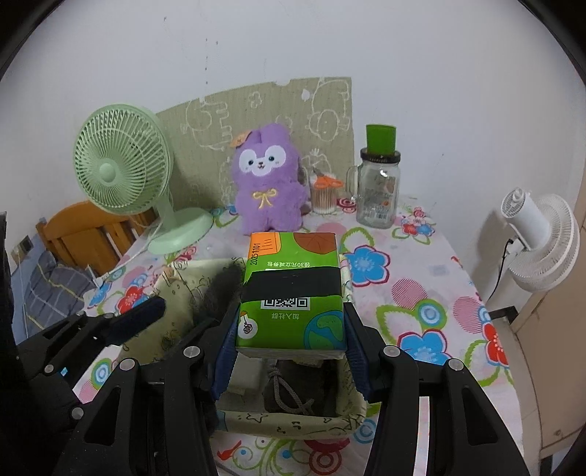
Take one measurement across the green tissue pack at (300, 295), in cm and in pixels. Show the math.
Real span ~ 4.9 cm
Edge pixels: (242, 295), (341, 296)
Span in pixels = sqrt((341 - 242)**2 + (296 - 295)**2) = 99 px
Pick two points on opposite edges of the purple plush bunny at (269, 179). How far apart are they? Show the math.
Real span ~ 11.5 cm
Edge pixels: (237, 186), (297, 174)
Span in pixels = sqrt((297 - 237)**2 + (186 - 174)**2) = 61 px
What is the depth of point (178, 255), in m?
0.412
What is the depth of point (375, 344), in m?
0.081
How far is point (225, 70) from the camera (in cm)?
34.7
